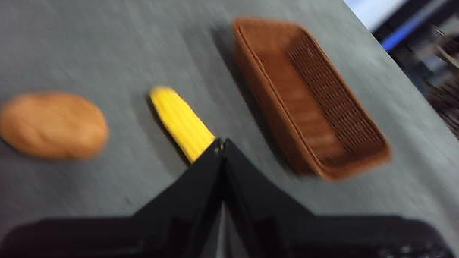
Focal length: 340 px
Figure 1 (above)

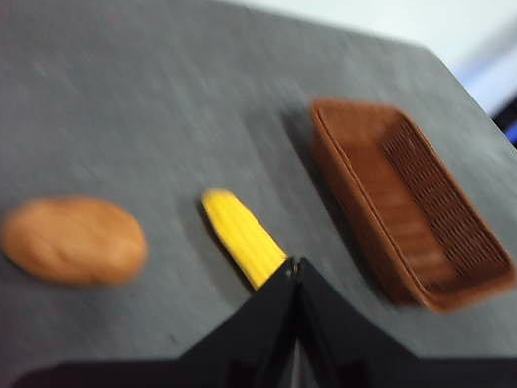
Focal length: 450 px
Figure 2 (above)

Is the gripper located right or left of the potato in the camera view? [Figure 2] right
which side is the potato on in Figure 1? left
